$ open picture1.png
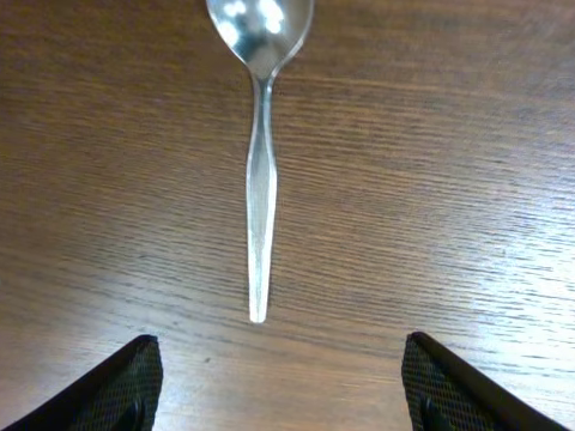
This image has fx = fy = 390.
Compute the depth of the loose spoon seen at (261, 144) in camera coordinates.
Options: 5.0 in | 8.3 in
5.0 in
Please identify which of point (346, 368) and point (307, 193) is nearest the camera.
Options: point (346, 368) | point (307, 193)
point (307, 193)
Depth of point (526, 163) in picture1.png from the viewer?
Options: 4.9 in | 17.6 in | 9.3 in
4.9 in
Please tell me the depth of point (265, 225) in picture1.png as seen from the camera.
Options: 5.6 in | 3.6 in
5.6 in
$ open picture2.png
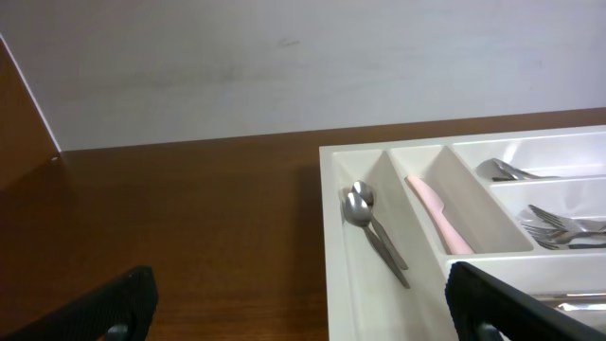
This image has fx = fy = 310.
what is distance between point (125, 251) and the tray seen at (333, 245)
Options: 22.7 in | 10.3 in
10.3 in
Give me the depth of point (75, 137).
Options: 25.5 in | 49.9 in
25.5 in
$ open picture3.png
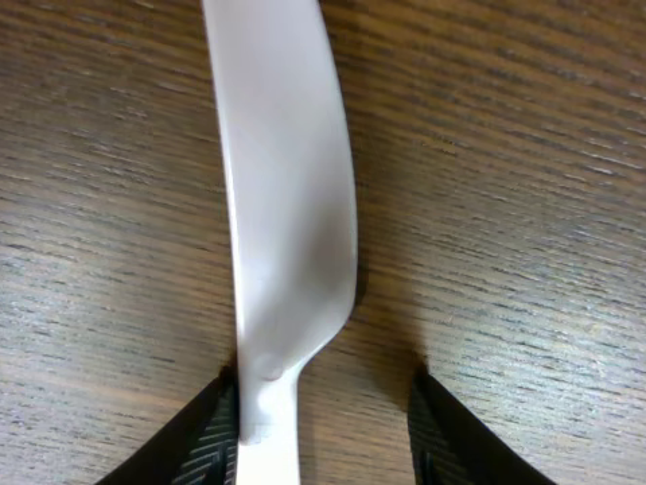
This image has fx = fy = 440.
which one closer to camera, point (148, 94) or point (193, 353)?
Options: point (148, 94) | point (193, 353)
point (148, 94)
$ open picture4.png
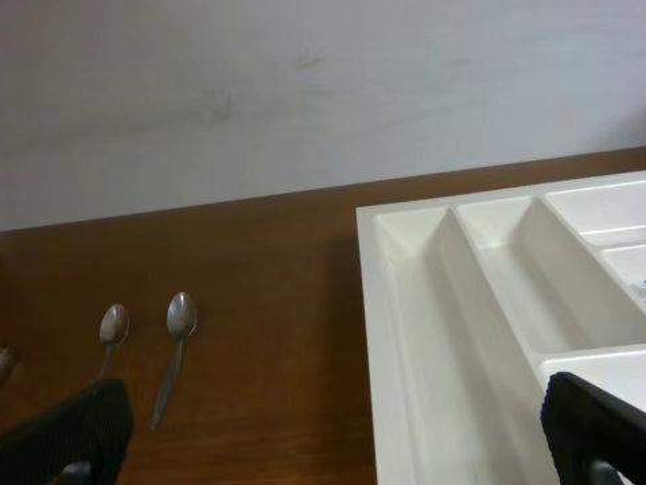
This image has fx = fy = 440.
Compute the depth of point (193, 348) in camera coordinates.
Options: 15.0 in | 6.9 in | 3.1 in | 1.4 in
15.0 in
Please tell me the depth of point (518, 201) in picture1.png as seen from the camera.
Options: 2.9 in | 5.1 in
5.1 in
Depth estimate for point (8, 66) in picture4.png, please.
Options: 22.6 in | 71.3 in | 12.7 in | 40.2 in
22.6 in
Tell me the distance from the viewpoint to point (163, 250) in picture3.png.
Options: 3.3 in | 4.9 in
3.3 in
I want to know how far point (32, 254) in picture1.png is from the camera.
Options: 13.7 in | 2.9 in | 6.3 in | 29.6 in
6.3 in
